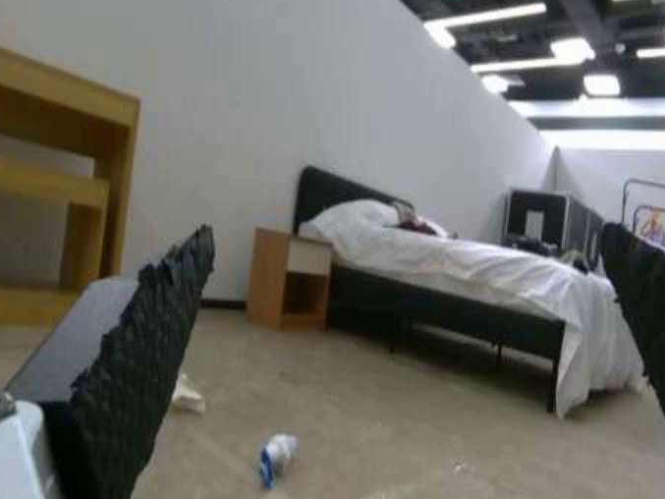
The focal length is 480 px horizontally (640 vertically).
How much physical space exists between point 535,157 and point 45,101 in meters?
5.881

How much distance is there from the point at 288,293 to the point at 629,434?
1865 mm

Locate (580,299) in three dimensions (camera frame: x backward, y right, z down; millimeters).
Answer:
(-2148, 1156, 174)

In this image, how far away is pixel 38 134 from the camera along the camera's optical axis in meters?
2.246

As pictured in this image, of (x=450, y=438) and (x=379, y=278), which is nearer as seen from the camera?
(x=450, y=438)

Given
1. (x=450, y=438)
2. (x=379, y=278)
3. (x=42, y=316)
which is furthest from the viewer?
(x=379, y=278)

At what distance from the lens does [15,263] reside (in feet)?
7.693

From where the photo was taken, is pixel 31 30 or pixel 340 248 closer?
pixel 31 30

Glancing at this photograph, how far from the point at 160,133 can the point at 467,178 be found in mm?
3365

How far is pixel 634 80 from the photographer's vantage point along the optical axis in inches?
290.46

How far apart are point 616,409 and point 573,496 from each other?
138.9cm

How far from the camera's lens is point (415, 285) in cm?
272.6

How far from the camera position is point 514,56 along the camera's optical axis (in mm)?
7829

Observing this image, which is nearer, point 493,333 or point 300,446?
point 300,446

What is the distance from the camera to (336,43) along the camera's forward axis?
3667 millimetres

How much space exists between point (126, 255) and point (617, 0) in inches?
257.71

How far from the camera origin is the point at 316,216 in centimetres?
360.2

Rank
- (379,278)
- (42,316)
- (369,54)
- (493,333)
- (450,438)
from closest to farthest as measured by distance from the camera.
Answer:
(450,438)
(42,316)
(493,333)
(379,278)
(369,54)

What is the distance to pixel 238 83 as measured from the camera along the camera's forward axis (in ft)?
10.175

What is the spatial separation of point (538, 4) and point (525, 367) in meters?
4.949

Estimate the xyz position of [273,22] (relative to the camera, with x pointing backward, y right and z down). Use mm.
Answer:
(-3259, -390, -1150)

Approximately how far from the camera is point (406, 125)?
431.5 cm

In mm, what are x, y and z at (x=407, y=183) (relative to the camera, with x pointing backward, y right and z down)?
(-4388, 695, -461)
